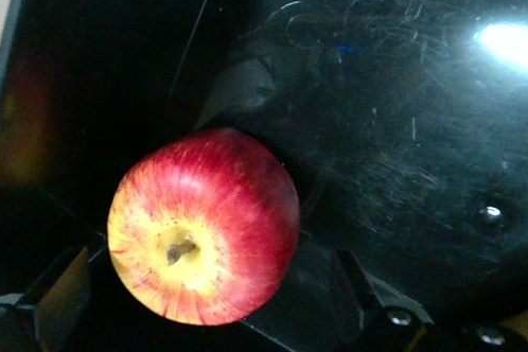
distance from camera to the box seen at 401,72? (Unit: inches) approximately 7 in
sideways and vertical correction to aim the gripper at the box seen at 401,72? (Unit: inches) right: 3 in, up: 3 in
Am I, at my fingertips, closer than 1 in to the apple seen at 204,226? no
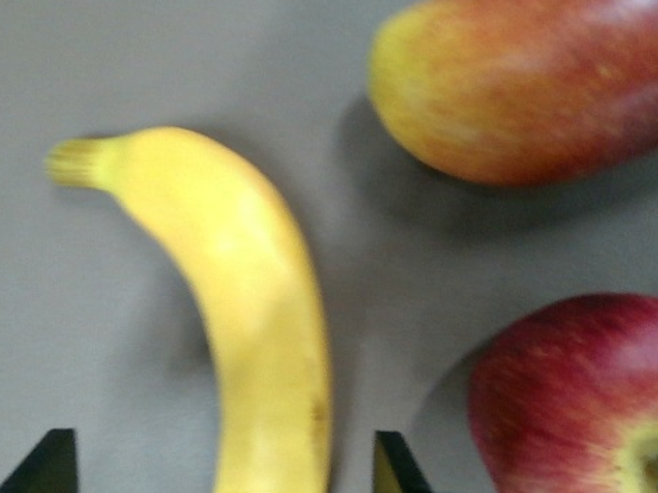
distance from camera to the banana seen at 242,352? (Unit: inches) approximately 6 in
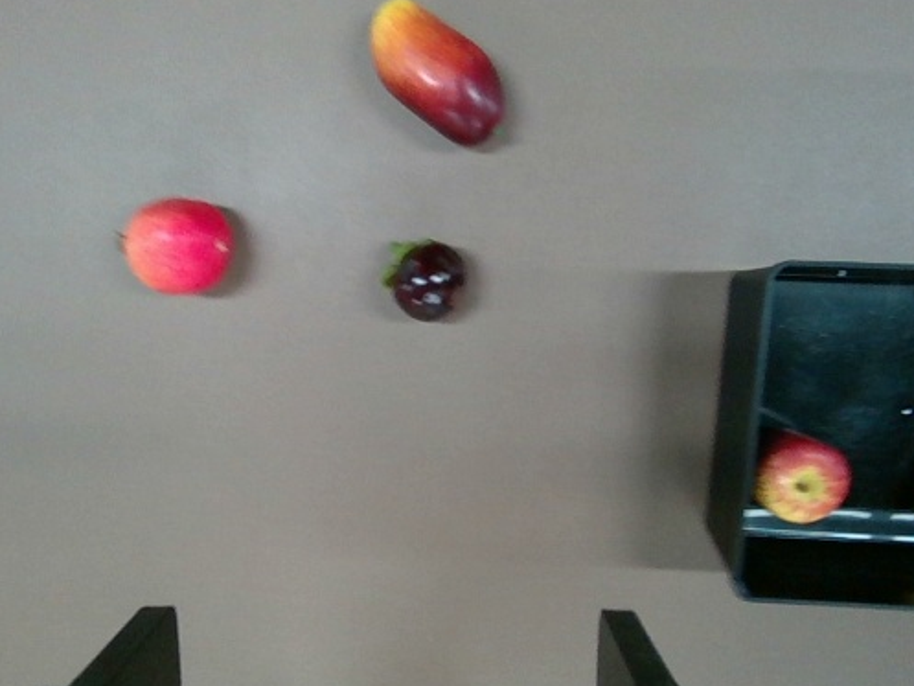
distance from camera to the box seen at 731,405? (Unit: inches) approximately 21 in
